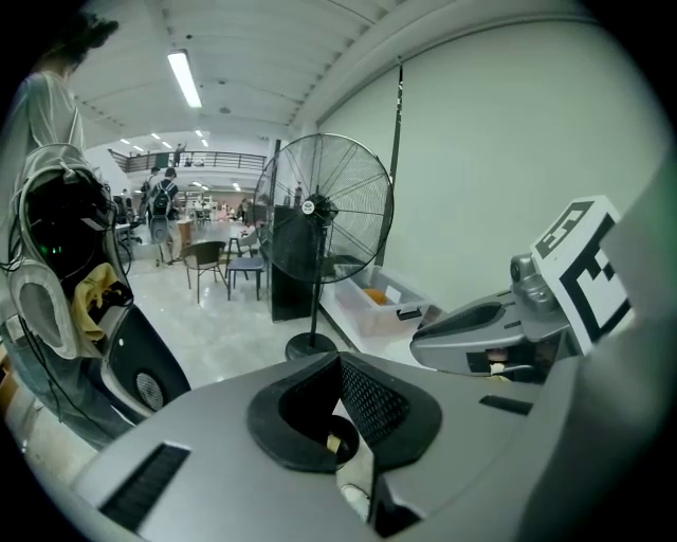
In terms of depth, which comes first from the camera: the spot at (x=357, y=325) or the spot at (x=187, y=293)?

spot at (x=357, y=325)

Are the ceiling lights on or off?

On

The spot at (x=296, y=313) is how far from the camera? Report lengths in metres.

1.549

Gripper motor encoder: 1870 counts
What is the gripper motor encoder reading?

1870 counts

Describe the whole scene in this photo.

This is a wide, fisheye view of a large indoor hall with a pale shiny floor and a white ceiling. A big black pedestal fan stands near the middle beside a pale wall, with chairs behind it and people further back. Grey equipment fills the foreground, and a person carrying a bag with cables is on the left.

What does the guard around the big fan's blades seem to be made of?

It seems to be made of metal wire.

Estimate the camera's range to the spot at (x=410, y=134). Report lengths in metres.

0.863

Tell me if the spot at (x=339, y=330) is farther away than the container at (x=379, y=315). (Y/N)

Y

